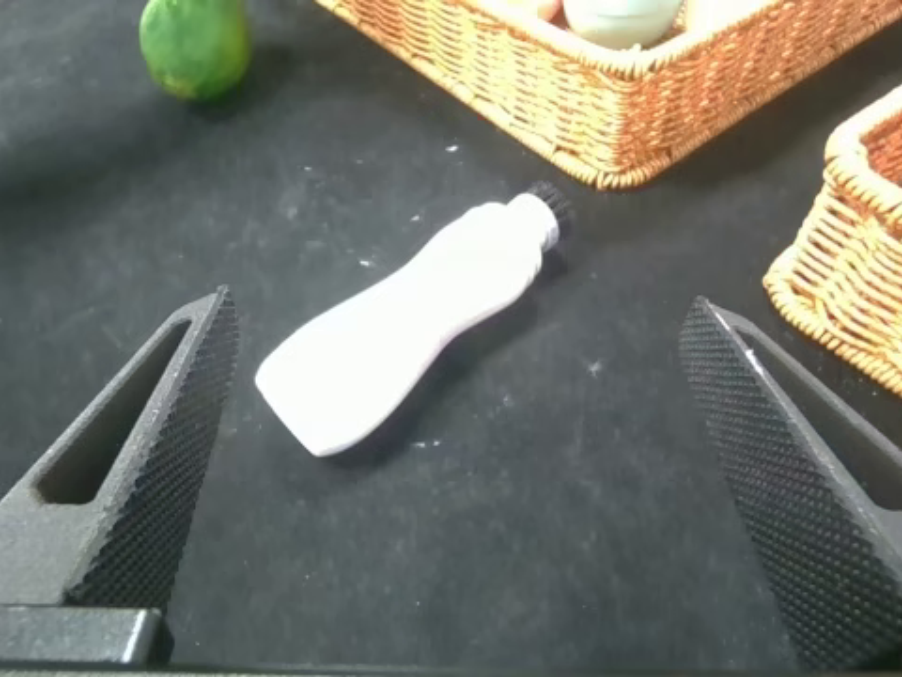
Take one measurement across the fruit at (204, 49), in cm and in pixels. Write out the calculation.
Real size ~ 6.3 cm
Edges: (141, 49), (248, 49)
Size in pixels = 248 - 141 = 107 px
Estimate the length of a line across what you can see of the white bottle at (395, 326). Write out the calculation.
Real size ~ 14.8 cm
Edges: (284, 424), (553, 188)
Size in pixels = sqrt((553 - 284)**2 + (424 - 188)**2) = 358 px
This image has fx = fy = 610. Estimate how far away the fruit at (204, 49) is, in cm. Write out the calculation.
Depth = focal length * real size / size in pixels = 610 * 6.3 / 107 = 35.9 cm
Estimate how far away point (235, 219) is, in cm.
32.6
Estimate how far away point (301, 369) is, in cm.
22.6
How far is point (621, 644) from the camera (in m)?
0.18
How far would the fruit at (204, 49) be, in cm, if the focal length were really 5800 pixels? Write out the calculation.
Depth = focal length * real size / size in pixels = 5800 * 6.3 / 107 = 341.5 cm
